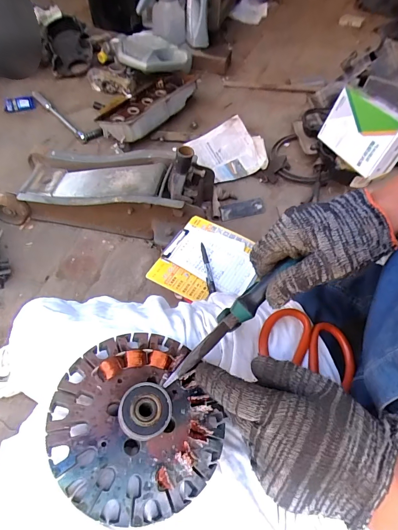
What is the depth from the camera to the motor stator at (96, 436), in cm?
26.6
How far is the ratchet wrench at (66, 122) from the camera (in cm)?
118.2
